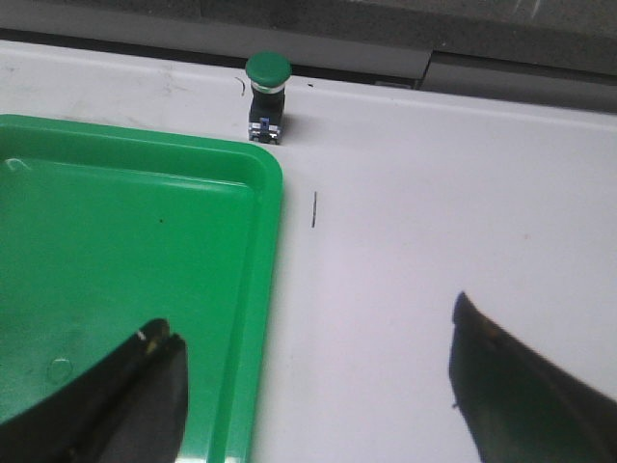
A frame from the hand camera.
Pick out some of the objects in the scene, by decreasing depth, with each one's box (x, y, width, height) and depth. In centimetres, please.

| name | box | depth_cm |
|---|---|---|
| black bottle with green cap | [246, 51, 45, 93] | 38.9 |
| green plastic tray | [0, 116, 282, 347] | 37.5 |

